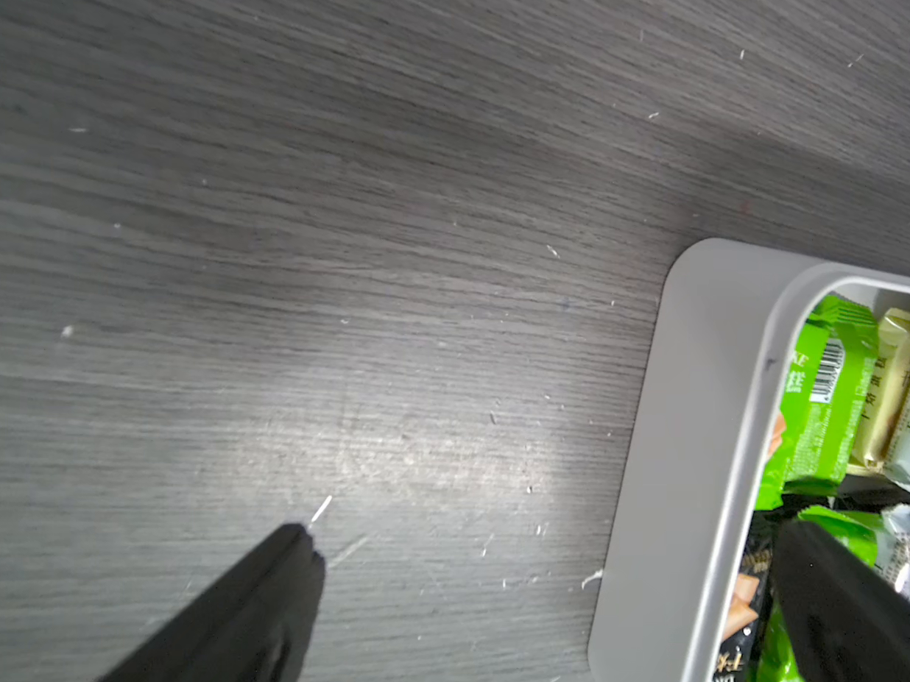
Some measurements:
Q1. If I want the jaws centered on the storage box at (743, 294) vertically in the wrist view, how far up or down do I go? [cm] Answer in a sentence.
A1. In the gripper frame, the storage box's up/down displacement from the approach line is 1.5 centimeters up.

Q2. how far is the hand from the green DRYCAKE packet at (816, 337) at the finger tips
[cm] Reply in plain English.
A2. Straight-line range from the fingertips to the green DRYCAKE packet at (816, 337): 13.2 centimeters.

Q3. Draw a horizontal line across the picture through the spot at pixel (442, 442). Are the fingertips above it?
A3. No.

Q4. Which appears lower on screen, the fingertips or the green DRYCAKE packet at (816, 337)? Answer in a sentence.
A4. The fingertips are lower in the photo.

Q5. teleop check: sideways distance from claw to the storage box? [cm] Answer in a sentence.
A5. I need to move sideways to line up with the storage box, and the move is 6.6 centimeters to the right.

